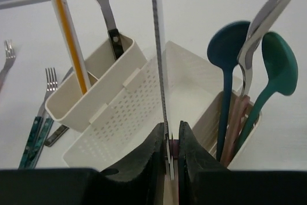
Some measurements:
remaining stroke from the fingertips to the white caddy at [111, 118]: 90 millimetres
the pink-handled metal spoon at [267, 10] axial distance ahead of gripper: 38 millimetres
lateral gap from the jaws to the white caddy at [111, 118]: 84 millimetres left
the pink-handled metal spoon at [267, 10] lateral offset from the jaws: 53 millimetres right
